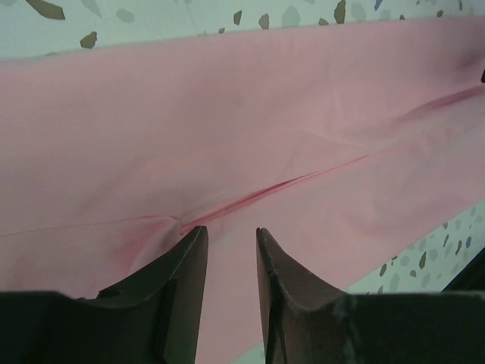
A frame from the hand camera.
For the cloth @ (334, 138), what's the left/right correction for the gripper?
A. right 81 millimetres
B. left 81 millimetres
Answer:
A
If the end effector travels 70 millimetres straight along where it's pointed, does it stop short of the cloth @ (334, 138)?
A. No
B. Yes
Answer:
B
